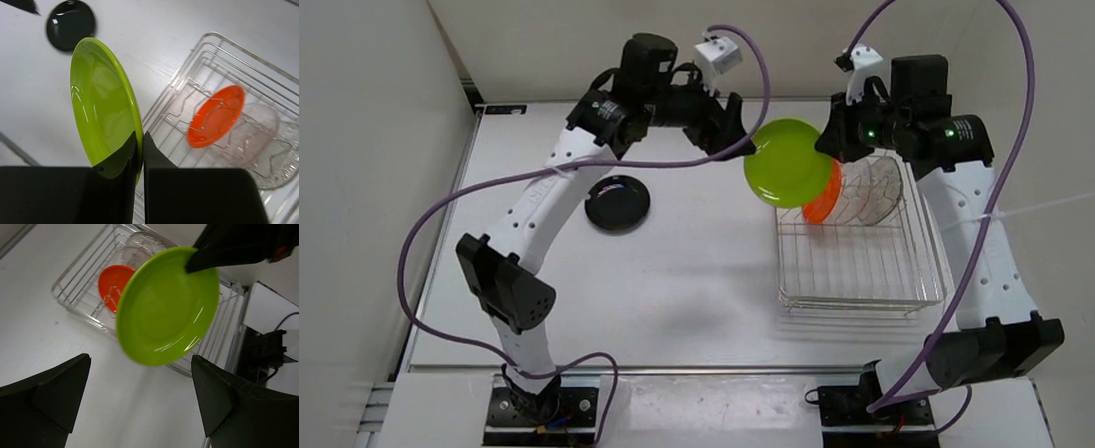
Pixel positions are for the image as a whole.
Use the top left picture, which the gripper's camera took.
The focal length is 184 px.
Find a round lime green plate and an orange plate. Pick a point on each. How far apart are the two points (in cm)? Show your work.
Round lime green plate: pixel (95, 107), depth ≈ 21.8 cm
Orange plate: pixel (216, 116), depth ≈ 36.0 cm
Offset in the image plane ≈ 19.5 cm
Depth offset = 36.0 - 21.8 = 14.2 cm
Total distance = √(offset in the image plane² + depth offset²) = √(19.5² + 14.2²) = 24.1 cm
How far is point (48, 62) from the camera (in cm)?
52.1
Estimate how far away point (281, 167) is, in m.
0.320
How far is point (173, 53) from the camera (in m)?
0.469
